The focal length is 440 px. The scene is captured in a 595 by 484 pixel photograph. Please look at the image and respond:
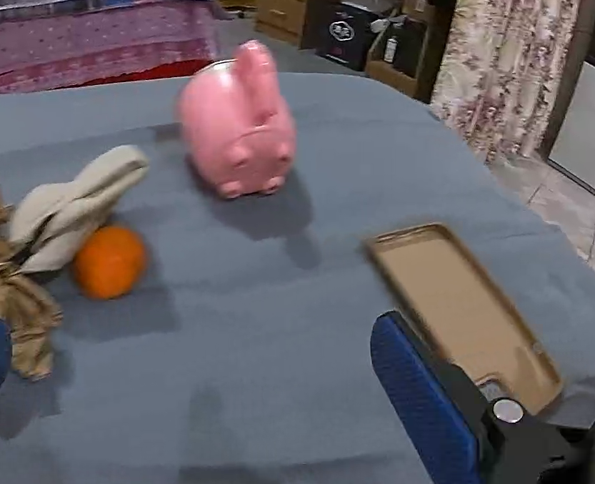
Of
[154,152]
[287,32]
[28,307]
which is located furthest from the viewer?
[287,32]

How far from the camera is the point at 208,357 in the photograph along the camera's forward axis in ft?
0.655

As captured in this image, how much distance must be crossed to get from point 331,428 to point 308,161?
216 millimetres

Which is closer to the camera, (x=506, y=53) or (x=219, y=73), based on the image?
(x=219, y=73)

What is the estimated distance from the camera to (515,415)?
0.075m

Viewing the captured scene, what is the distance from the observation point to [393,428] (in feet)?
0.632

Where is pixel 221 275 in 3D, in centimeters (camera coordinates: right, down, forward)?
(-4.2, 1.9, 24.1)

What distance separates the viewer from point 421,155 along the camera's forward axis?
1.287 ft

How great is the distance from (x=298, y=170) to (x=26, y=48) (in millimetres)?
899

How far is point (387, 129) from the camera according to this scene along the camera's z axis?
417 mm

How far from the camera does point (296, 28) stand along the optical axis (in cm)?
222.5

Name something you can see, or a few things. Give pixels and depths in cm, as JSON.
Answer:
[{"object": "grey table", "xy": [189, 456], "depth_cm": 16.2}]

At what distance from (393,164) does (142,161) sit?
9.20 inches

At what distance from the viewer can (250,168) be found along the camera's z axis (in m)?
0.275

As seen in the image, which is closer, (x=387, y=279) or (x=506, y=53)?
(x=387, y=279)

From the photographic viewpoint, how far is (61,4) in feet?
2.737

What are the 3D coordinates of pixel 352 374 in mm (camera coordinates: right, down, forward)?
(29, 65, 211)

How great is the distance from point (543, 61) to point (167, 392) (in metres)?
1.650
